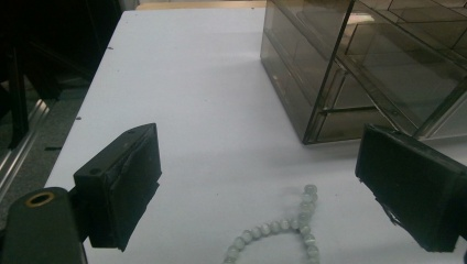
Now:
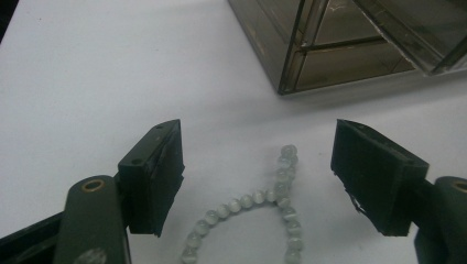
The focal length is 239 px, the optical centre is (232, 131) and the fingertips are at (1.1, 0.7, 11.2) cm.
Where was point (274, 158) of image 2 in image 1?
[296, 195]
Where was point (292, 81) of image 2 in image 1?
[314, 134]
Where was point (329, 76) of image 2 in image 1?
[346, 132]
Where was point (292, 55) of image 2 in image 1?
[315, 114]
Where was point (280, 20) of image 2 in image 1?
[307, 88]
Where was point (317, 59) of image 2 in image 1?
[336, 119]
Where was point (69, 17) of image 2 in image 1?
[140, 70]
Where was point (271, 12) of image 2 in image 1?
[300, 80]
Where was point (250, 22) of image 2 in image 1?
[281, 84]
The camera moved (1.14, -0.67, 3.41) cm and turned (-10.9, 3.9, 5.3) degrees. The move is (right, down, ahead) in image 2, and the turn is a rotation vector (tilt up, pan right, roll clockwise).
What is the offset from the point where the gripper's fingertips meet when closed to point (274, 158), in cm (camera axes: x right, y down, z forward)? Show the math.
Same point in image 1: (296, 195)
Lens distortion: small
With the camera's turn undone = (296, 195) rotated by (10.9, -3.9, -5.3) degrees = (281, 142)
Disparity in y = 142 - 158 = -16 px
Pixels from centre = 142 - 131 = 11 px
Depth = (focal length · move down - pixels from centre · move ahead) / disparity = (239 · (-0.67) - 11 · 3.41) / (-16) = (-160.13 - 37.51) / (-16) = -197.64 / (-16) = 12.4 cm
Right of the camera = (x - centre x) · depth / focal length = (274 - 232) · 12.4 / 239 = 2.2 cm
Down from the camera = (y - centre y) · depth / focal length = (158 - 131) · 12.4 / 239 = 1.4 cm
From the fingertips = (right, down, depth) - fingertips = (2.2, 1.4, 12.4) - (1.1, 0.7, 11.2) = (1.1, 0.7, 1.2) cm
Between the fingers? maybe
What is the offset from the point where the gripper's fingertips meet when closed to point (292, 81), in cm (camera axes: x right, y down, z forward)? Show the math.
Same point in image 1: (314, 134)
Lens distortion: small
With the camera's turn undone = (314, 134) rotated by (10.9, -3.9, -5.3) degrees = (295, 82)
Disparity in x = 295 - 292 = 3 px, too small to triangulate
Estimated depth ≈ 13.7 cm
Right of the camera = (x - centre x) · depth / focal length = (292 - 232) · 13.7 / 239 = 3.4 cm
Down from the camera = (y - centre y) · depth / focal length = (81 - 131) · 13.7 / 239 = -2.9 cm
From the fingertips = (right, down, depth) - fingertips = (3.4, -2.9, 13.7) - (1.1, 0.7, 11.2) = (2.3, -3.6, 2.5) cm
Between the fingers? no
